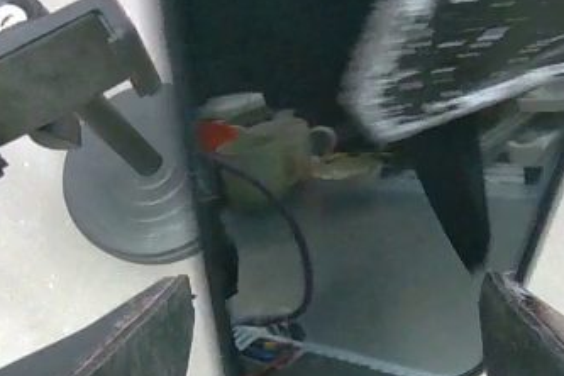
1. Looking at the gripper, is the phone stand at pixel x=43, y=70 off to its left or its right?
Left
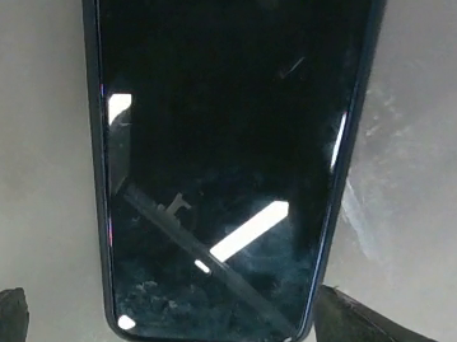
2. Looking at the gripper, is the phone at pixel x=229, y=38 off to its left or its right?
Right
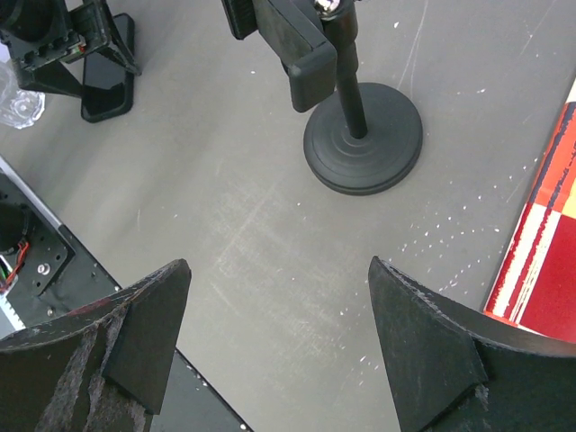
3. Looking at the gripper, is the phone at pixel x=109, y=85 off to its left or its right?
Left
